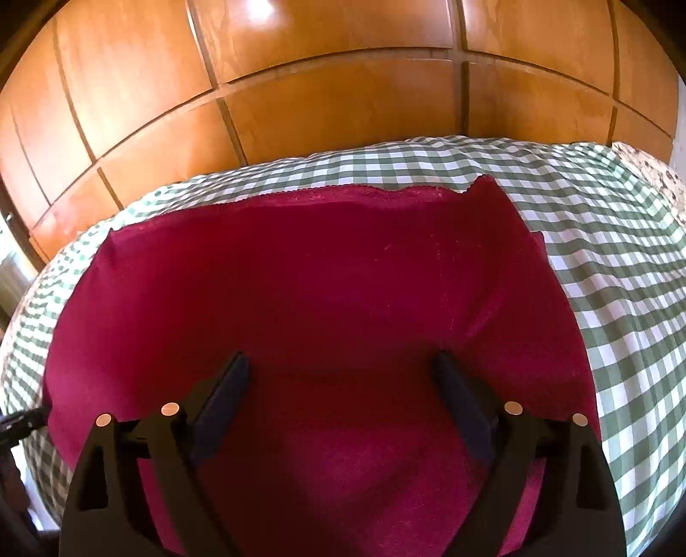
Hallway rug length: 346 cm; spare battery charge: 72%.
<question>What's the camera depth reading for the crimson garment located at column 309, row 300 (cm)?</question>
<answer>13.5</answer>
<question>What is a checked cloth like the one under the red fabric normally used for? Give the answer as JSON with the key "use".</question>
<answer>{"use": "covering a surface such as a table"}</answer>
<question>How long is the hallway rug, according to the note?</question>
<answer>346 cm</answer>
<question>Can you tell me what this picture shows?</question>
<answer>A dark red piece of fabric is spread over a green and white checked cloth in front of a curved wooden panel, with black gripper fingers reaching in from below.</answer>
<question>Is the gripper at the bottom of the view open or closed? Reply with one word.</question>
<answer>Open</answer>
